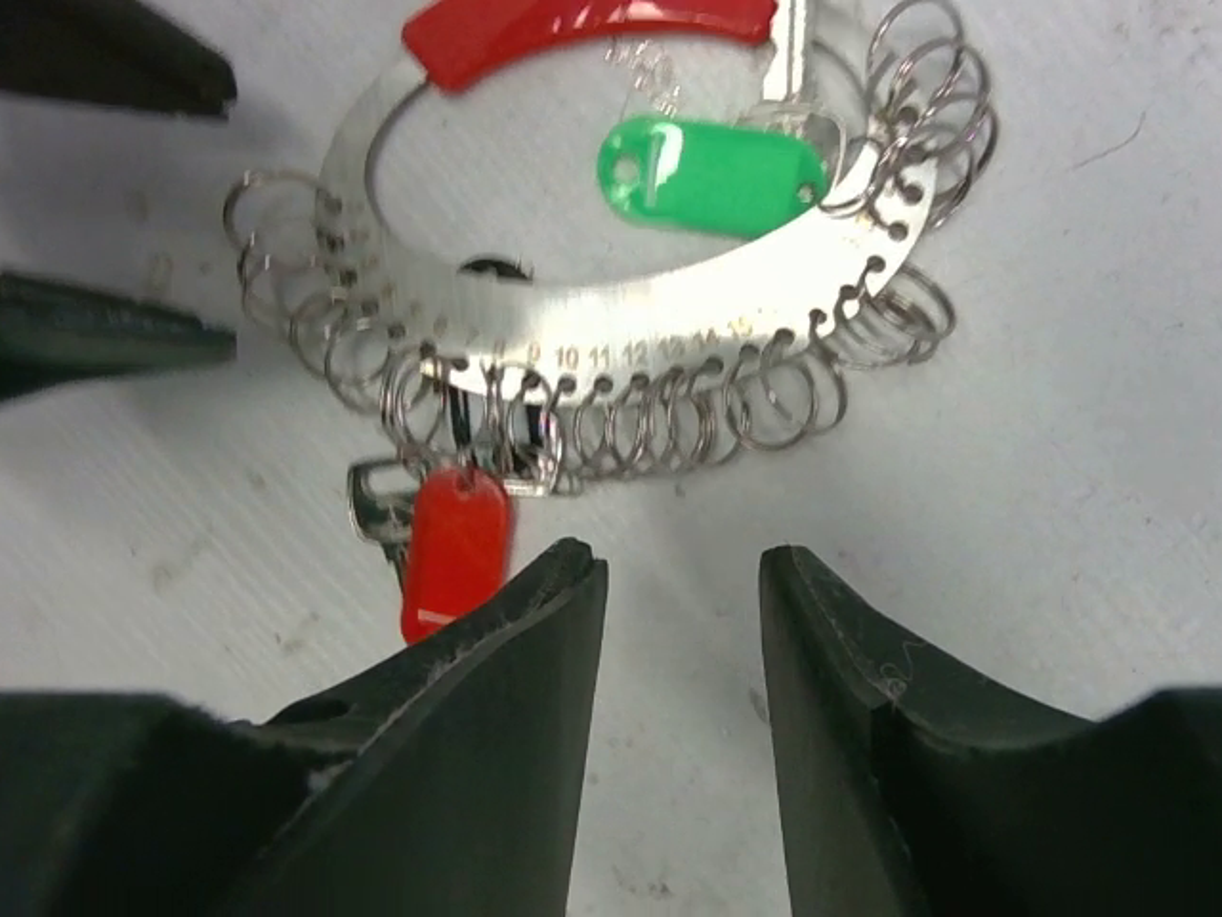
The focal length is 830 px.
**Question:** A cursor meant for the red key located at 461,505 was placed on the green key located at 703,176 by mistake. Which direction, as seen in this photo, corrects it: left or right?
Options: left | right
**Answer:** left

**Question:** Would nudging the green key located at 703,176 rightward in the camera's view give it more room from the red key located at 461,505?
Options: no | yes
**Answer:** yes

